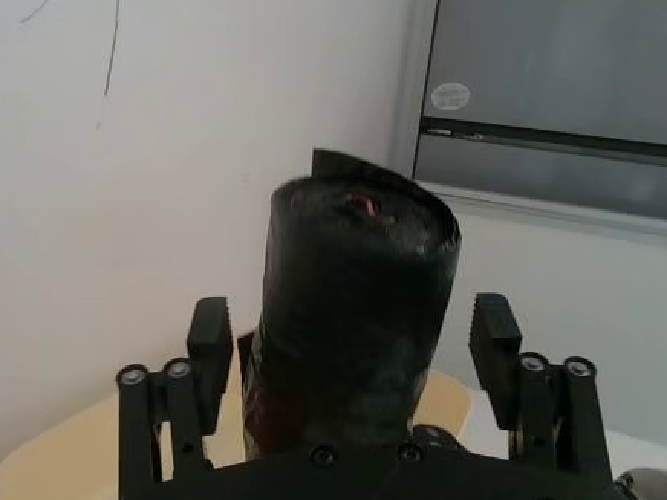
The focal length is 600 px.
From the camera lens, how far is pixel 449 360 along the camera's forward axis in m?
0.942

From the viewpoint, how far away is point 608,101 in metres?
1.145

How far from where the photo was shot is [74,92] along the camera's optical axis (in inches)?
17.40

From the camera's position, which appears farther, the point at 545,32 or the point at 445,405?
the point at 545,32

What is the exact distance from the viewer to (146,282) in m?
0.569

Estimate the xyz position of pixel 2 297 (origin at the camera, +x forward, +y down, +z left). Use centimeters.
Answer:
(41.9, 3.3, 23.3)

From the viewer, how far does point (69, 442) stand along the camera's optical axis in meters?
0.458

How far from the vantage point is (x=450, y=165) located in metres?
1.269

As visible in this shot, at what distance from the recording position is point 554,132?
1181 mm

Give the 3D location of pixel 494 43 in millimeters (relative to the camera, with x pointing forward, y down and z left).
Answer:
(1192, -405, -317)

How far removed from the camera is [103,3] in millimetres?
447

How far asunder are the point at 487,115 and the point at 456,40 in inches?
6.32

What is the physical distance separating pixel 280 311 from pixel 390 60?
988mm

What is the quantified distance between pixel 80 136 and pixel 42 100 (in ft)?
0.147

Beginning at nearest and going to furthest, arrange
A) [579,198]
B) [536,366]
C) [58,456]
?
[536,366] < [58,456] < [579,198]

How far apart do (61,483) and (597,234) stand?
726mm

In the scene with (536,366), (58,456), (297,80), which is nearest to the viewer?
(536,366)

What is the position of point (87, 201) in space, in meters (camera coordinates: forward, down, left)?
(0.479, -0.039, 0.196)

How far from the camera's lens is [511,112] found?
120.7 centimetres

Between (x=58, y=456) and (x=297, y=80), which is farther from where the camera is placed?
(x=297, y=80)

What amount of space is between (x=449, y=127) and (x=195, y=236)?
768 mm

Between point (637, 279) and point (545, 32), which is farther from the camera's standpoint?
point (545, 32)

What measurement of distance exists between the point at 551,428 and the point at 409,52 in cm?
111.0
